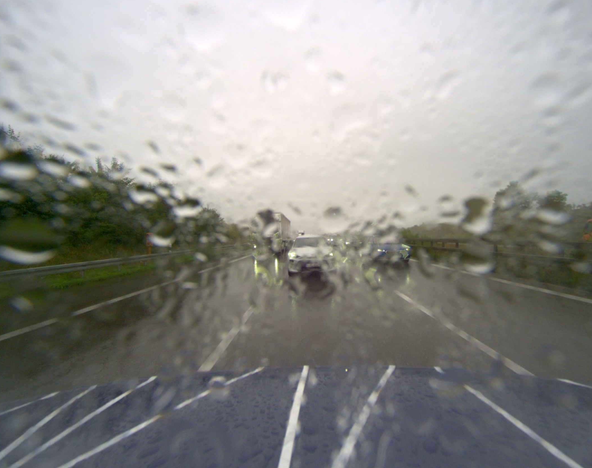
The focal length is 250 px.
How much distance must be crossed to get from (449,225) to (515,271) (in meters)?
67.0

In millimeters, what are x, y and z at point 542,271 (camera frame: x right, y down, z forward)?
(7453, 1134, 7325)

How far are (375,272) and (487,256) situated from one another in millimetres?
4460

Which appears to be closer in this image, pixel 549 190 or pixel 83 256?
pixel 83 256

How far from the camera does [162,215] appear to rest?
22.8 m

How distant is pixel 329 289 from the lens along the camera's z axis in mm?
9232

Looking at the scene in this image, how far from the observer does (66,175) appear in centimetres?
1698

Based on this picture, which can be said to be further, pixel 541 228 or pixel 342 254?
pixel 541 228

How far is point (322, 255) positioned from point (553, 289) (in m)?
6.80

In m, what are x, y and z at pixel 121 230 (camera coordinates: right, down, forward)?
(-11.98, -0.21, 18.16)

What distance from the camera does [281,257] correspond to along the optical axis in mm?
19864

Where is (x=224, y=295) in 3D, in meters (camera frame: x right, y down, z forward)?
(-2.08, 1.82, 7.52)

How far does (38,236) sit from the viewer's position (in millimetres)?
13273

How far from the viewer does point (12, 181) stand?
41.3 ft

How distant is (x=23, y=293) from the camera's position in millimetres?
8563

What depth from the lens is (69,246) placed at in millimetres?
15074

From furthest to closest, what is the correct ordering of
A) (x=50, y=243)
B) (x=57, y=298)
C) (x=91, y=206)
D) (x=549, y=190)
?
1. (x=549, y=190)
2. (x=91, y=206)
3. (x=50, y=243)
4. (x=57, y=298)

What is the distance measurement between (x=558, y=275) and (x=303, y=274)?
754cm

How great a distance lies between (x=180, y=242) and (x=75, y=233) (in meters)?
11.6

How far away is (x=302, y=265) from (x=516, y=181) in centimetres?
8091

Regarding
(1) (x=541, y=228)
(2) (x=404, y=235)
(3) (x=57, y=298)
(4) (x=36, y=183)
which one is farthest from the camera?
(1) (x=541, y=228)

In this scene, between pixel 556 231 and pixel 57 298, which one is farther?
pixel 556 231

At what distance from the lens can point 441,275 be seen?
30.8 feet
